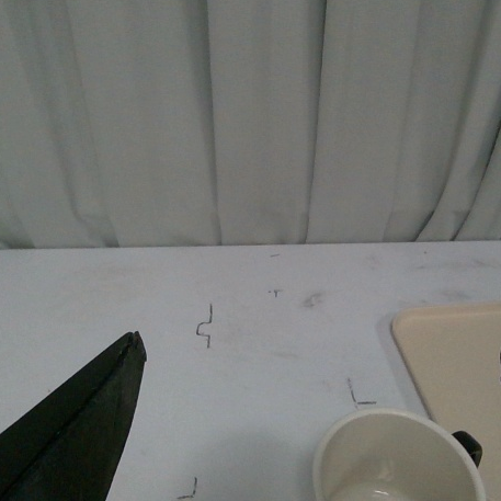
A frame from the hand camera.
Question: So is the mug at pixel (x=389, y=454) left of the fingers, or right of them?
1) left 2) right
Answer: 2

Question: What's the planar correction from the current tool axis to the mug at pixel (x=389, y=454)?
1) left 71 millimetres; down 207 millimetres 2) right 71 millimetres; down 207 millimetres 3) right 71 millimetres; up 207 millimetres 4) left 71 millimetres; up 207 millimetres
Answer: 2

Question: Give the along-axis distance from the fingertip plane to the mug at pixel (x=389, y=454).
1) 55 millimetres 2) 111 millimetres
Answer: 2

